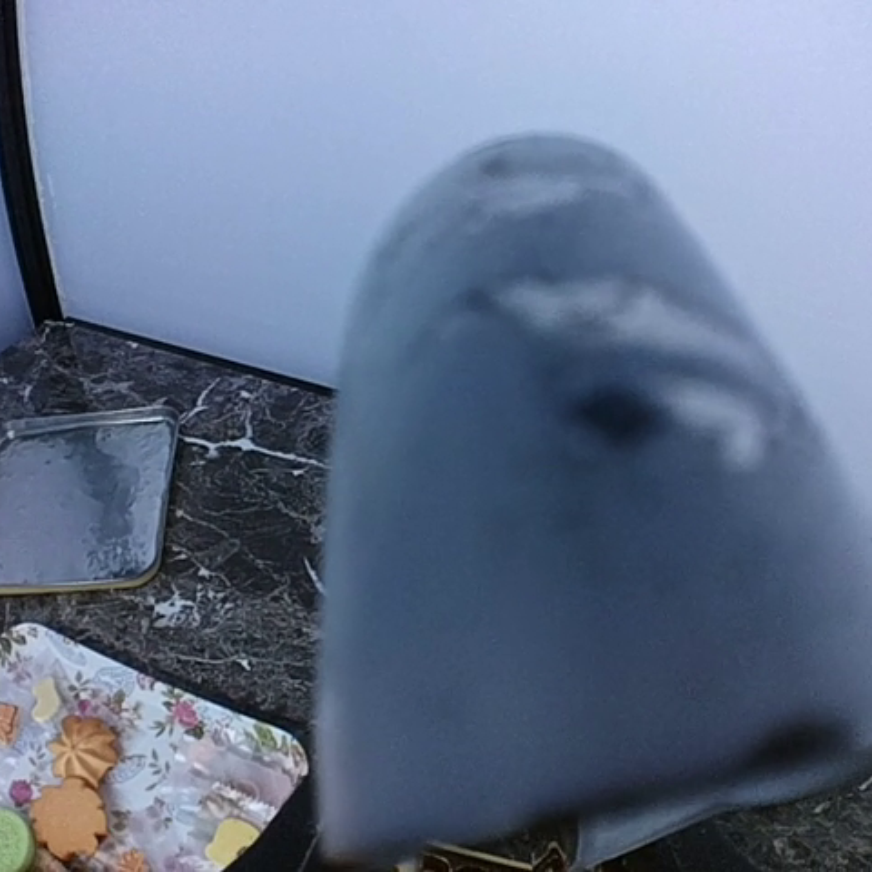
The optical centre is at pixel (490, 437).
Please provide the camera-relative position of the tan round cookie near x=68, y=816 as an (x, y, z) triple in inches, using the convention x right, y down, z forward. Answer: (-8.1, 7.3, 8.5)
